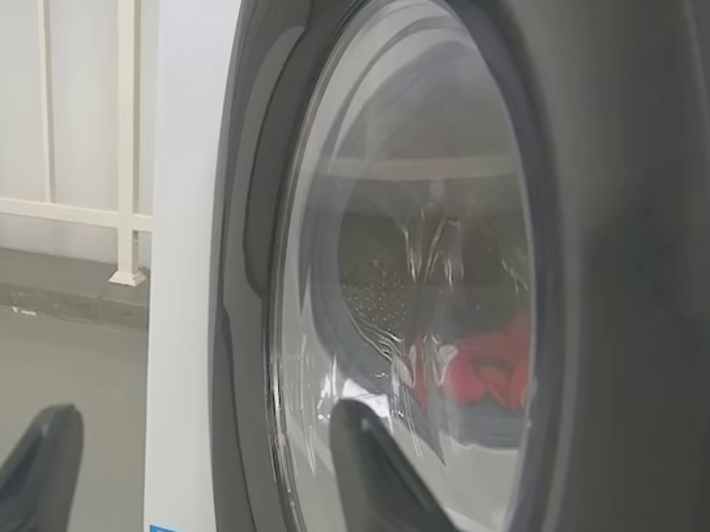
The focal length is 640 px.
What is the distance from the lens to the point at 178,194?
533 millimetres

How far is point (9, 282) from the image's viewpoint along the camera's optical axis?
1409mm

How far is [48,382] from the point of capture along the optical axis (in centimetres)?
117.0

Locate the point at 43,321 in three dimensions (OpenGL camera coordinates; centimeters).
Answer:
(-77.6, -13.1, -147.9)

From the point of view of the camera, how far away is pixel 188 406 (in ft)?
1.898

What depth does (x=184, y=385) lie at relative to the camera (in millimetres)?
575

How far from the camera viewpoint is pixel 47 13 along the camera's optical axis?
4.233 feet

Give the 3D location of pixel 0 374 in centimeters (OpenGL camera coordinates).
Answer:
(-71.8, -21.5, -116.7)

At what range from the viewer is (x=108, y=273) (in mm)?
1513

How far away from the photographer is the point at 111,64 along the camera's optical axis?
133.7 centimetres

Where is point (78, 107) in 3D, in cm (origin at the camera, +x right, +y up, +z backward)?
(-60.3, 35.6, -136.7)

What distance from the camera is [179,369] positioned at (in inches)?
22.44

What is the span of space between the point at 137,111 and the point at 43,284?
0.471 m
